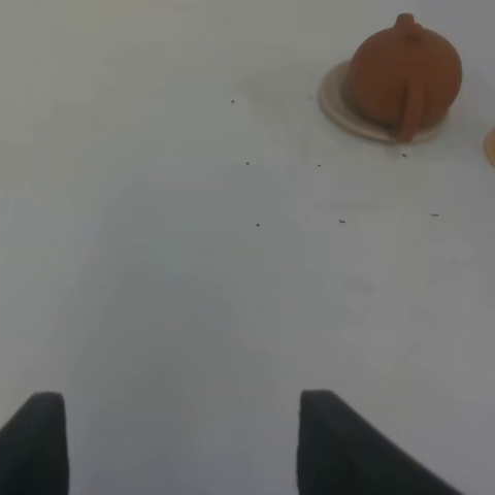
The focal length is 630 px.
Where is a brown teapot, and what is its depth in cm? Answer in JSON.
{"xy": [404, 77], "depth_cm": 49.1}
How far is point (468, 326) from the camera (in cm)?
40.1
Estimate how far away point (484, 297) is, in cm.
41.2
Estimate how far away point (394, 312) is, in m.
0.406
